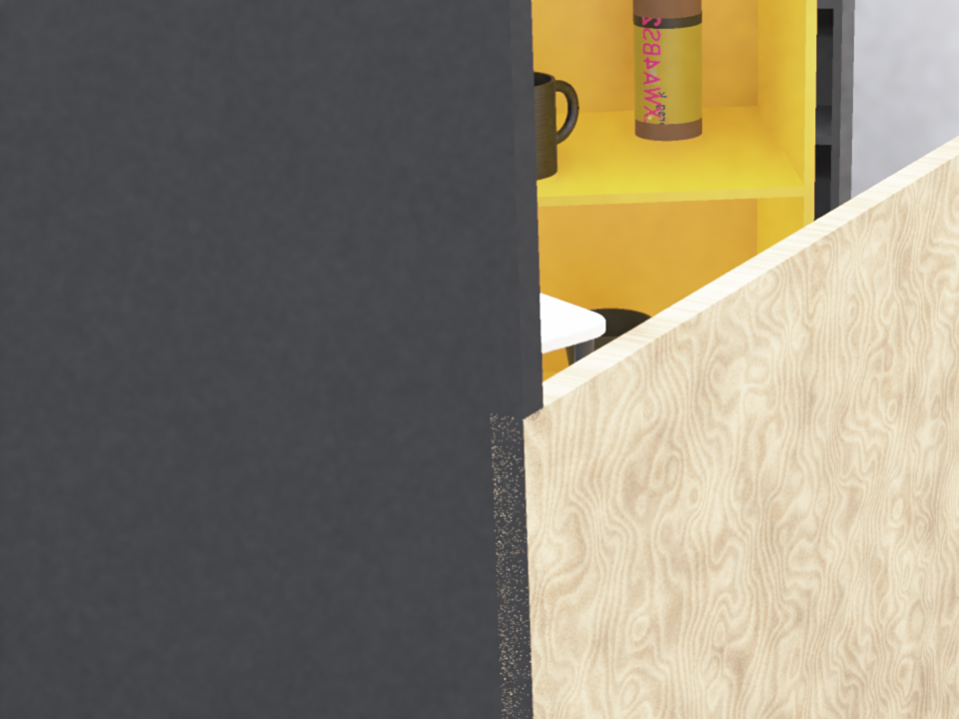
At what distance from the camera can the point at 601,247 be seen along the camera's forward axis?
2041 mm

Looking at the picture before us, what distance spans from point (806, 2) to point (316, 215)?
0.65 meters

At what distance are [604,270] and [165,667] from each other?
82.7 centimetres

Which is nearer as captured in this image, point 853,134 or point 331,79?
point 331,79

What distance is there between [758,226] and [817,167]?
1.81m

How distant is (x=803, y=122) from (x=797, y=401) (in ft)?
1.22

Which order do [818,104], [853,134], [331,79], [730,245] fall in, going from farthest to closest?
1. [853,134]
2. [818,104]
3. [730,245]
4. [331,79]

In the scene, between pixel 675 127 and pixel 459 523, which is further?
pixel 675 127

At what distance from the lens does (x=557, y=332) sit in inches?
55.73

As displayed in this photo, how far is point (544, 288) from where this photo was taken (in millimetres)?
2054

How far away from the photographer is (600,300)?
2.06 meters

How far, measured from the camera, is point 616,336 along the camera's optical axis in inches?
78.80

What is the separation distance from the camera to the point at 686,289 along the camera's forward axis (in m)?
2.06

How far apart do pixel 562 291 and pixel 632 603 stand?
820mm

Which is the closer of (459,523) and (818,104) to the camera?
(459,523)

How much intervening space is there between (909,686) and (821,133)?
1997 mm

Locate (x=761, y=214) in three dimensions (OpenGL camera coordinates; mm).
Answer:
(257, 133, -2000)

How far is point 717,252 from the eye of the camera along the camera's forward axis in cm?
204.4

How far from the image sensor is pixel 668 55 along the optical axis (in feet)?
6.10

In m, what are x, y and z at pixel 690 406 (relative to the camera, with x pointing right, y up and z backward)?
(0.124, -0.028, -1.287)

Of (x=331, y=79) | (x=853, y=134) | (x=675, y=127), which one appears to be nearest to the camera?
(x=331, y=79)

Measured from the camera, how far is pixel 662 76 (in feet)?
6.13

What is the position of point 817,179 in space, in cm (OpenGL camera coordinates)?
(58.6, 31.2, -380.1)
